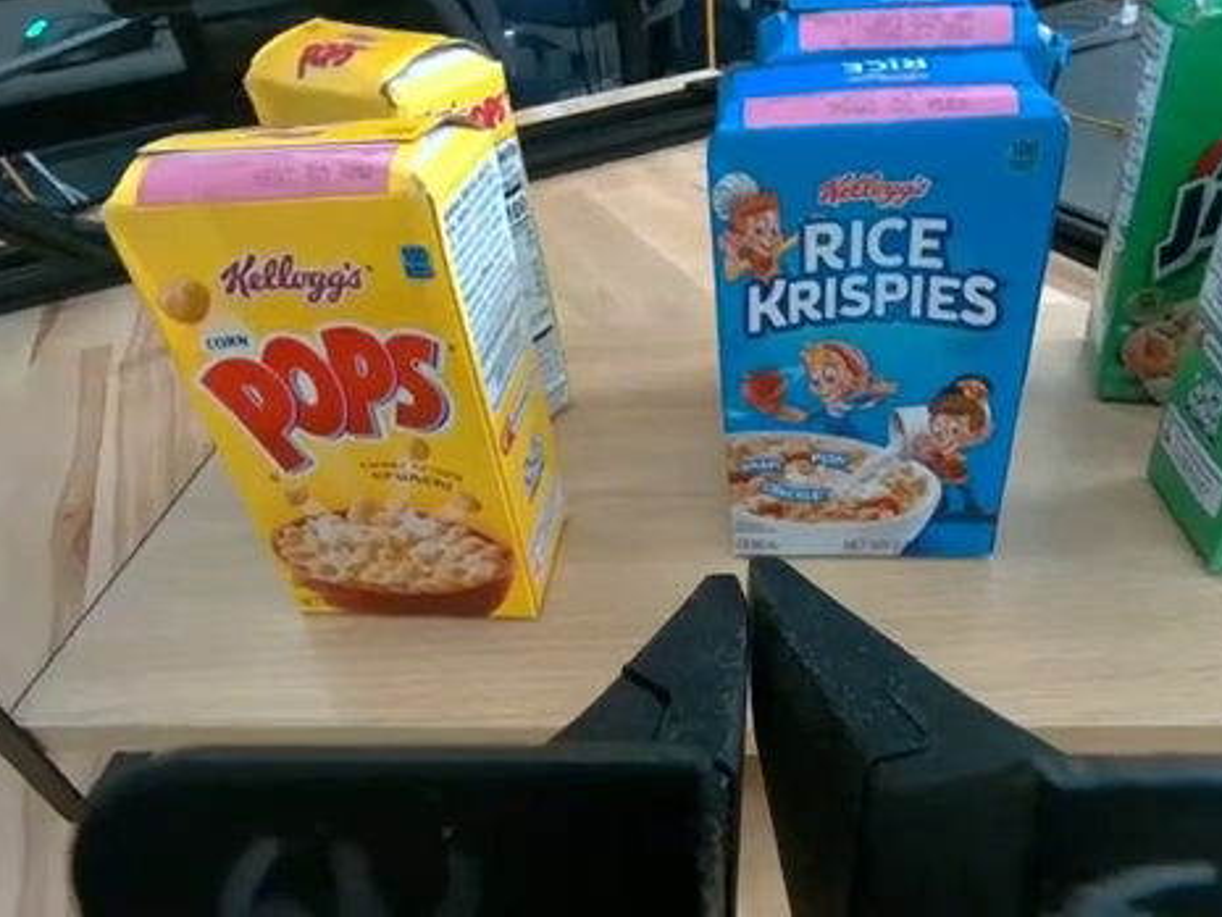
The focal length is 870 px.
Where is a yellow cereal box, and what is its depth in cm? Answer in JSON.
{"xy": [311, 237], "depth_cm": 17.6}
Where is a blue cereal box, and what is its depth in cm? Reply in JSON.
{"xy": [918, 19], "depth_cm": 21.2}
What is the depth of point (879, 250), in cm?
18.1
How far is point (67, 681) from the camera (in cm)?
22.6
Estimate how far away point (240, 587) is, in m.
0.251
